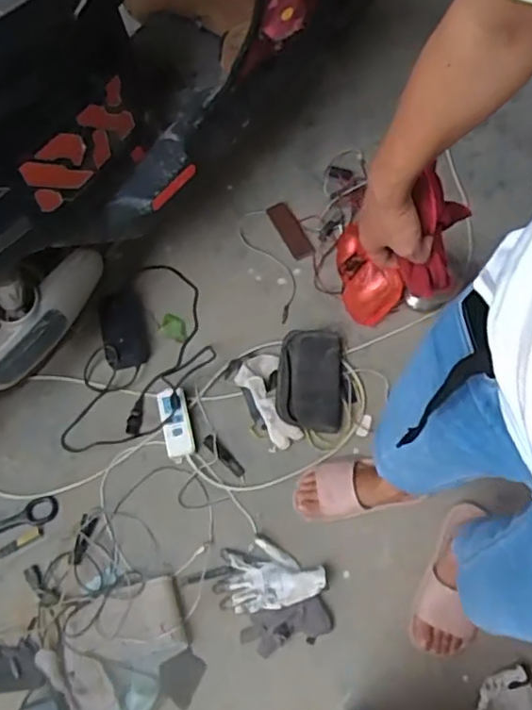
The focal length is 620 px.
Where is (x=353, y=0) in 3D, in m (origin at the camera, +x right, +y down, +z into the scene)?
(0.237, -0.961, 1.602)

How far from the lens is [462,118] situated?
1.539 feet

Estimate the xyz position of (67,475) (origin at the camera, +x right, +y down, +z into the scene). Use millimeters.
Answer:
(-426, 252, 1344)

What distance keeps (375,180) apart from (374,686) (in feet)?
3.19

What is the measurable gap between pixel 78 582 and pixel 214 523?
28.3 cm

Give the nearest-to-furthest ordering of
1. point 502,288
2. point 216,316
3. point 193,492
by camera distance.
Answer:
point 502,288
point 193,492
point 216,316

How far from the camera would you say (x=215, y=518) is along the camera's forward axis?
1.29 metres

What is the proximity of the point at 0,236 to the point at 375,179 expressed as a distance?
2.155 feet

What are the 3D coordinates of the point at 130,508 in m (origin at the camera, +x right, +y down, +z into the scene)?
(-0.281, 0.308, 1.308)

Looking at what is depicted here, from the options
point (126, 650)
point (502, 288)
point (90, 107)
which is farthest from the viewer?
point (126, 650)

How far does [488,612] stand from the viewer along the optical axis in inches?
30.37

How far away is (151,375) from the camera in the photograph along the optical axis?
4.652 feet

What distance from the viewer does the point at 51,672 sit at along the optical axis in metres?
1.19

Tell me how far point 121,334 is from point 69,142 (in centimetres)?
54.2

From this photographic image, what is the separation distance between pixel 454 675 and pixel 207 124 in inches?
44.68

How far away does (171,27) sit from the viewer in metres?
1.43

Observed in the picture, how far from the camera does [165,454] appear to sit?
53.22 inches

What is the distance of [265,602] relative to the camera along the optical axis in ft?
3.98

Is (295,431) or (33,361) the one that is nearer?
(33,361)

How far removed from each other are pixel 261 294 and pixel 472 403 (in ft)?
3.27

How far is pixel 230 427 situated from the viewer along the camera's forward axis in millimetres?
1359

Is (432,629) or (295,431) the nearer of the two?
(432,629)

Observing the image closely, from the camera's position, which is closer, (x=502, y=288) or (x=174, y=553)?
(x=502, y=288)
